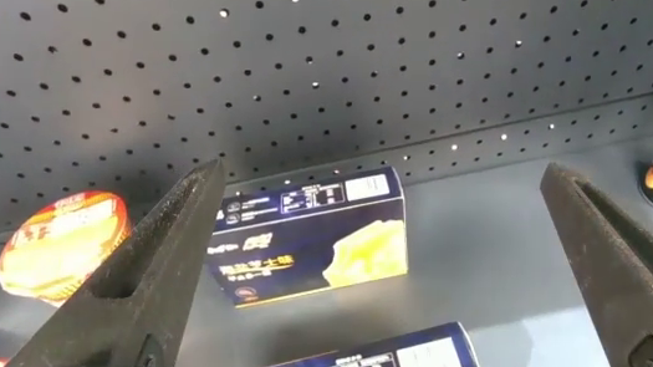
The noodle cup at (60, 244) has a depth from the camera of 32.5 cm.
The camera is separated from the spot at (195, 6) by 31.6 cm.
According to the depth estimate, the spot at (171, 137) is 39.4 cm from the camera.
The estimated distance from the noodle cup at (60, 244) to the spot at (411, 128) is 32.1 cm.
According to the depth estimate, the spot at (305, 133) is 40.7 cm from the camera.
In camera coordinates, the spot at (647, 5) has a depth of 32.5 cm.
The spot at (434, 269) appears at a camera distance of 35.8 cm.
